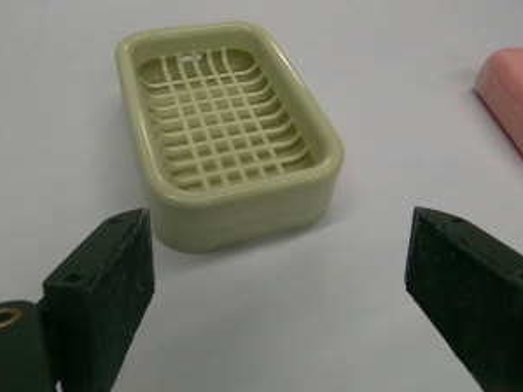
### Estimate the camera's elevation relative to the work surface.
145 mm

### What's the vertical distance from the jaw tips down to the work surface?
49 mm

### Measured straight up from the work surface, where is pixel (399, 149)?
0 mm

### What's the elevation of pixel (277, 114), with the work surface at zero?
18 mm

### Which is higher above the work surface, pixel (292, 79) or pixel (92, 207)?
pixel (292, 79)

